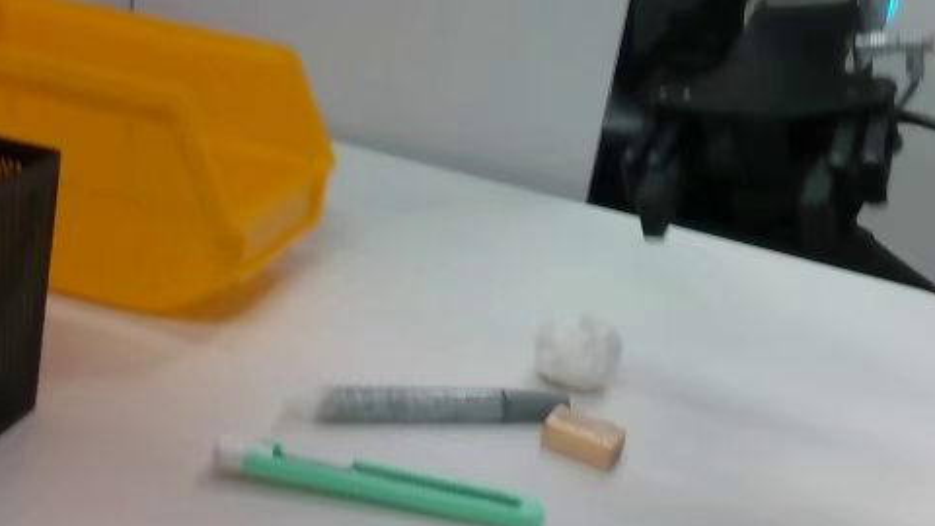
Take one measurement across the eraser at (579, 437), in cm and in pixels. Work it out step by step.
Real span ~ 3.4 cm
Edge pixels: (544, 424), (621, 452)
Span in the image = sqrt((621 - 544)**2 + (452 - 424)**2) = 82 px
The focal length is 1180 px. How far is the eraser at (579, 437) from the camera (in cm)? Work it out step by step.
Depth = focal length * real span / span in the image = 1180 * 3.4 / 82 = 48.9 cm
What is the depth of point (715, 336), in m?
0.675
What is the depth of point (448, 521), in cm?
44.8
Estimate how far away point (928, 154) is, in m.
2.447
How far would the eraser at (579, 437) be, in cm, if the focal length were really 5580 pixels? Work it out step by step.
Depth = focal length * real span / span in the image = 5580 * 3.4 / 82 = 231.4 cm
